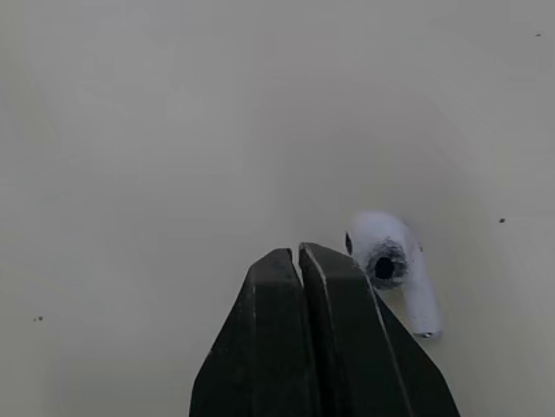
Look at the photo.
How long would a straight line from point <322, 310> to the small white earbud @ <396, 267> be, in centimetres? Number only.
3.9
is the small white earbud @ <396, 267> nearer to camera compared to point <217, 412>
True or false?
False
Estimate how far from the lens point <421, 205> is. I need it in centimetres. Number only.
11.4
Could you estimate how far point <425, 406> is from the camera, in centimetres? Number only.
6.2
